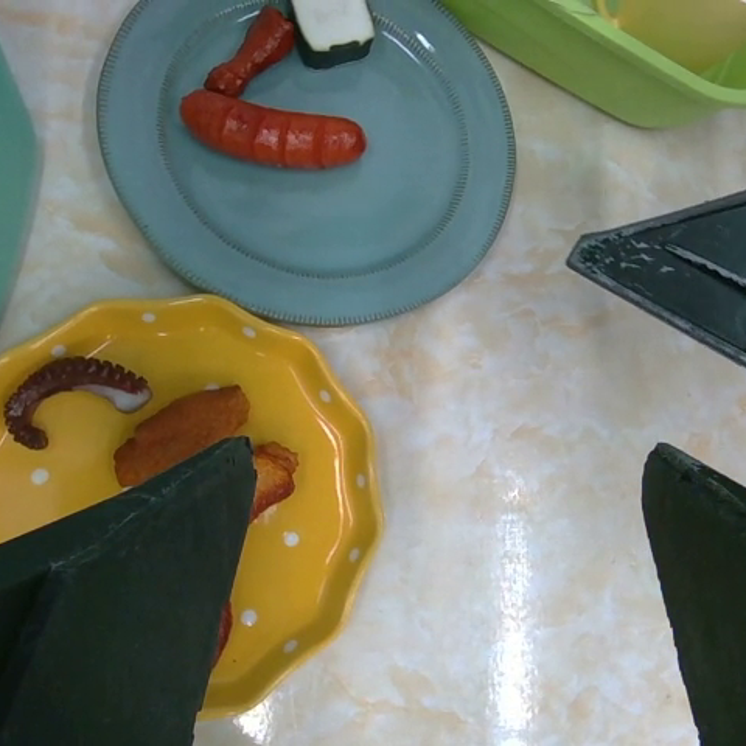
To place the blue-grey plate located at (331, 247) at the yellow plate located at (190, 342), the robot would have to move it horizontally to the left in the image.
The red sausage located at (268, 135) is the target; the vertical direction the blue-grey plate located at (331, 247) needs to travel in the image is up.
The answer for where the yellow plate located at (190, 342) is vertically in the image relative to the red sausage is down.
